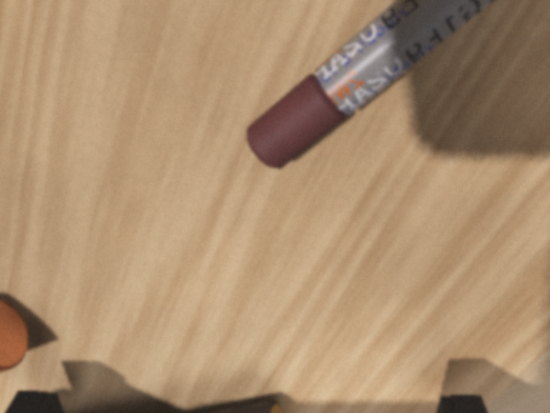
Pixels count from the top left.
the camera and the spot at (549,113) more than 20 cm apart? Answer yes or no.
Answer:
No.
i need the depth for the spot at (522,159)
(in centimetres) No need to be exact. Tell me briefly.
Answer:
The depth of the spot at (522,159) is 9 cm.
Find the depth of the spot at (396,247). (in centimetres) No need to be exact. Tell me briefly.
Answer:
The spot at (396,247) lies at roughly 10 cm from the camera.
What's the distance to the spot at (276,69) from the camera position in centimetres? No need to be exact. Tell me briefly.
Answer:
In this image, the depth of the spot at (276,69) is roughly 8 cm.
